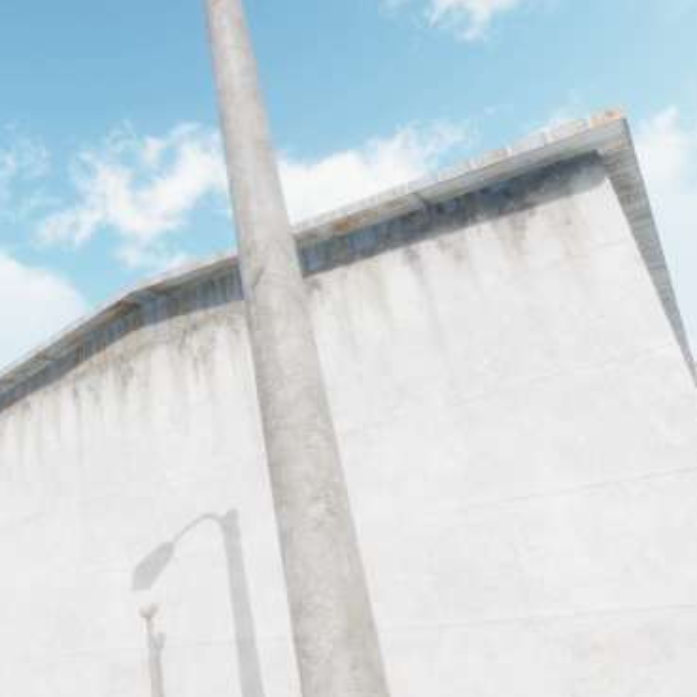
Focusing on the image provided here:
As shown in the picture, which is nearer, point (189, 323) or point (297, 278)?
point (297, 278)

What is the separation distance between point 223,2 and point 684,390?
6399 mm

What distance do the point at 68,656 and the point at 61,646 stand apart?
28cm

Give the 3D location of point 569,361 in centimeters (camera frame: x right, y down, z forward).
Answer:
(273, 13, 796)

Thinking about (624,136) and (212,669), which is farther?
(212,669)

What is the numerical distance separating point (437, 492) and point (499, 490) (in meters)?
0.84

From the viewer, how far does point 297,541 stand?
119 inches

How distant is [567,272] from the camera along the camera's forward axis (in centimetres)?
809

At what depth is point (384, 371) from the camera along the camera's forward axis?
9166 mm

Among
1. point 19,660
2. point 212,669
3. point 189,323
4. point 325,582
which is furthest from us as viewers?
point 19,660

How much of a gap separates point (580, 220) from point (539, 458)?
310cm

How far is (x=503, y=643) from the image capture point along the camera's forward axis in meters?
7.95

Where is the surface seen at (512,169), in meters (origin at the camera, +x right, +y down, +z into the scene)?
(2.20, -2.48, 8.34)

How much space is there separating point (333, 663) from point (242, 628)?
7.70 metres

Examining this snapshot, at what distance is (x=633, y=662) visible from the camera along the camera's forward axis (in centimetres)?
729

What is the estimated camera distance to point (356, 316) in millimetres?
9518

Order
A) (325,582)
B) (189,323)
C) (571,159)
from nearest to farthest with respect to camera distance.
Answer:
(325,582) → (571,159) → (189,323)

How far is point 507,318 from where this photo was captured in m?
8.39

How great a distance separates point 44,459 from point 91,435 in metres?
1.62

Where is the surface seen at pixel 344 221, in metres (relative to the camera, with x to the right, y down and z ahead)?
(-0.09, -2.00, 9.34)

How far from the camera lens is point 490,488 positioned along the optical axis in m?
8.24

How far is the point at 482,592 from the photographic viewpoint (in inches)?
320

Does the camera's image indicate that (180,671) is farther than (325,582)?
Yes
